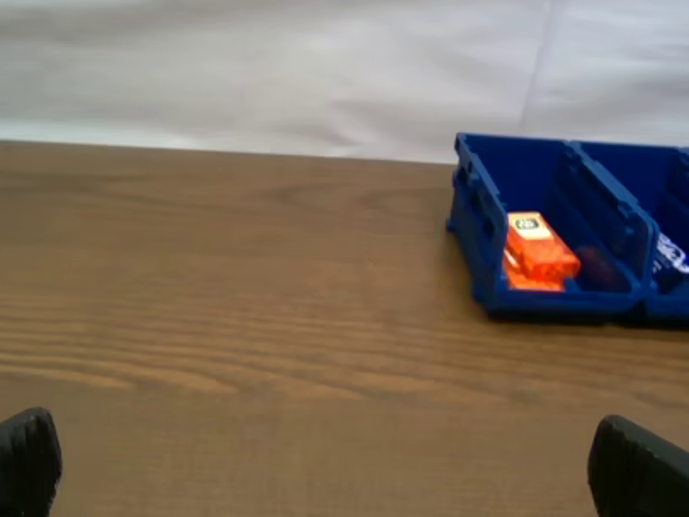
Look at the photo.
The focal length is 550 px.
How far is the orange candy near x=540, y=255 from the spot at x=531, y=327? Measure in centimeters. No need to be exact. Roughly 5 cm.
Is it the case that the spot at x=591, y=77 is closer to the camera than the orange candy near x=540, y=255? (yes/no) No.
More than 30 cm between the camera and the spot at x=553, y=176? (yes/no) Yes.
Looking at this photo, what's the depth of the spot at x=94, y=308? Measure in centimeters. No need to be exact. It's roughly 37 cm from the lens.
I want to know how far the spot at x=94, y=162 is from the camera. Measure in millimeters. 561 mm.
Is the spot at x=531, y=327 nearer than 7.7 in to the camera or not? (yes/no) No.
